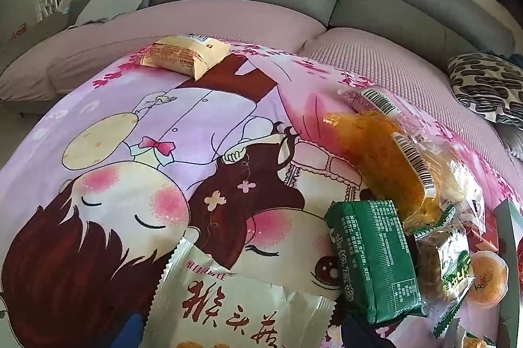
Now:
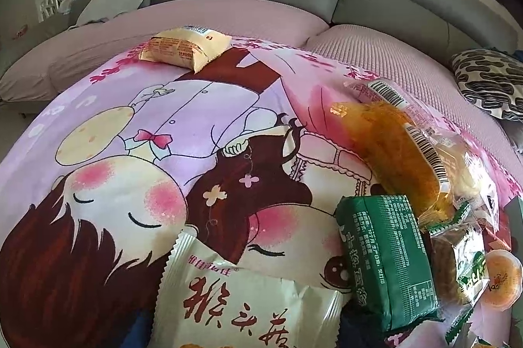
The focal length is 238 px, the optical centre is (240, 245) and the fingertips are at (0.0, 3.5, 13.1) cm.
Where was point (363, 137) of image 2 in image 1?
[354, 145]
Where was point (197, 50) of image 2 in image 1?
[197, 58]
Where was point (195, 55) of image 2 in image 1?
[195, 63]
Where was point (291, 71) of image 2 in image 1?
[288, 79]
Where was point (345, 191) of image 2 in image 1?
[336, 196]
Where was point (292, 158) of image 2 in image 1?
[286, 165]
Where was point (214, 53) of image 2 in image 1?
[214, 61]
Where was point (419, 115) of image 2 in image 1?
[409, 122]
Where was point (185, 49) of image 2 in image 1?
[186, 57]
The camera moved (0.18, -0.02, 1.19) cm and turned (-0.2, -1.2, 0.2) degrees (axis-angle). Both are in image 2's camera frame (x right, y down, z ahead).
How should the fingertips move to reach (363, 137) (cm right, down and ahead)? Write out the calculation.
In image 1: (354, 145)
Lens distortion: too large to triangulate
Estimated depth ≈ 14.2 cm
Right of the camera ≈ 8.8 cm
Down from the camera ≈ -7.8 cm
Offset = (right, down, depth) − fingertips = (8.8, -7.8, 14.2) − (0.0, 3.5, 13.1) = (8.8, -11.3, 1.1) cm
Between the fingers? no
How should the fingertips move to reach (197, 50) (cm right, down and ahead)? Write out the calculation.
In image 1: (197, 58)
Lens distortion: too large to triangulate
Estimated depth ≈ 15.7 cm
Right of the camera ≈ -3.9 cm
Down from the camera ≈ -17.5 cm
Offset = (right, down, depth) − fingertips = (-3.9, -17.5, 15.7) − (0.0, 3.5, 13.1) = (-3.9, -21.0, 2.6) cm
Between the fingers? no
